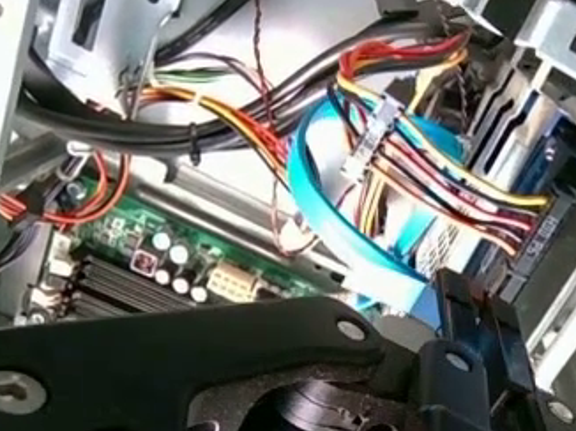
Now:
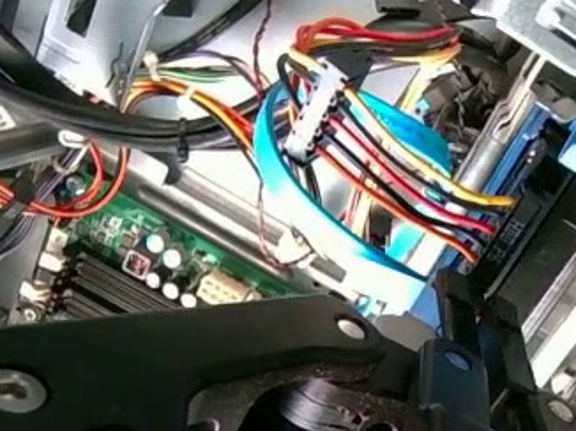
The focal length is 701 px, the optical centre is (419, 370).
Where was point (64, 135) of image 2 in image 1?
[72, 145]
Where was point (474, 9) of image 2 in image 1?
[516, 41]
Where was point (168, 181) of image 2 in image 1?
[168, 179]
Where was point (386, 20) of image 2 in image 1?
[387, 22]
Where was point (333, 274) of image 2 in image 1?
[333, 256]
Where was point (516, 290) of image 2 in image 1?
[544, 273]
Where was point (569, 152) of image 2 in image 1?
out of view
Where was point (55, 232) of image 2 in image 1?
[58, 237]
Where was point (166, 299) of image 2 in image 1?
[176, 293]
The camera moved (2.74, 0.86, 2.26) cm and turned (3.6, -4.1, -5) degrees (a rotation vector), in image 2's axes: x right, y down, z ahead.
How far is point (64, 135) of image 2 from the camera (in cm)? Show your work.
Same point in image 1: (72, 145)
Lens distortion: small
Corrected for the turn = (72, 145) rotated by (-3.6, 4.1, 5) degrees = (156, 173)
Parallax in x = 156 - 64 = 92 px
Pixels from centre = 156 - 419 = -263 px
Depth = (focal length * move right - pixels from centre * move ahead) / parallax = (701 * 2.74 - (-263) * 2.26) / 92 = (1920.74 - (-594.38)) / 92 = 2515.12 / 92 = 27.3 cm
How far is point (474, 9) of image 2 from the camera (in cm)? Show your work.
Same point in image 1: (516, 41)
Lens distortion: small
Corrected for the turn = (516, 41) rotated by (-3.6, 4.1, 5) degrees = (591, 101)
Parallax in x = 591 - 474 = 117 px
Pixels from centre = 591 - 419 = 172 px
Depth = (focal length * move right - pixels from centre * move ahead) / parallax = (701 * 2.74 - 172 * 2.26) / 117 = (1920.74 - 388.72) / 117 = 1532.02 / 117 = 13.1 cm
